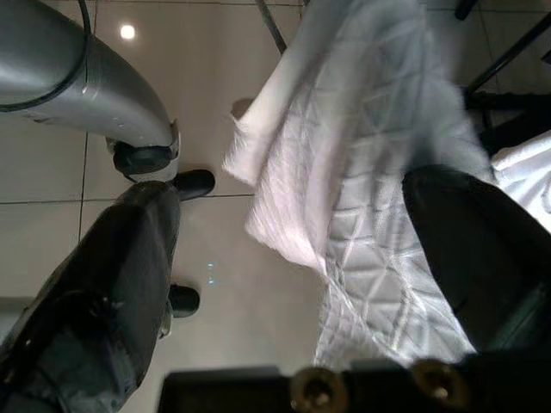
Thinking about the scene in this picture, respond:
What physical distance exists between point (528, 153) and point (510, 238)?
492 millimetres

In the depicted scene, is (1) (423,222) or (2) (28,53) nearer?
(1) (423,222)

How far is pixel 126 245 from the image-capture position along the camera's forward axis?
0.221 feet

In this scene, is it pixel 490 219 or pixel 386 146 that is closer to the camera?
pixel 490 219

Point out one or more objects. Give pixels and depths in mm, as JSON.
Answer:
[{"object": "white quilted garment", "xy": [362, 172], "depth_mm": 116}]

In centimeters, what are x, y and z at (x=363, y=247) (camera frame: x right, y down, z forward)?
(2.6, 1.4, 10.2)

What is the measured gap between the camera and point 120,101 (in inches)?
12.82

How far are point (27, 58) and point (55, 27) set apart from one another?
0.109 ft

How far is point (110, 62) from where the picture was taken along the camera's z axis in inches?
11.93

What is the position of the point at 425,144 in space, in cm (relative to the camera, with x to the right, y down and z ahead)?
(4.6, -1.7, 10.4)

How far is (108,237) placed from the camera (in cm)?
6.8

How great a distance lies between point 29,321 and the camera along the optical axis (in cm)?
6.1

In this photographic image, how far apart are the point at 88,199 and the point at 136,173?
0.315 metres

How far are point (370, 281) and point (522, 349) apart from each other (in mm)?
51

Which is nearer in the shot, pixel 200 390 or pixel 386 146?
pixel 200 390

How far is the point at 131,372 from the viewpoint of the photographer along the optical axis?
6.9 cm

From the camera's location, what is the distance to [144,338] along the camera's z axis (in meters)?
0.072

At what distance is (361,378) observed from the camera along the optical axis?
53mm
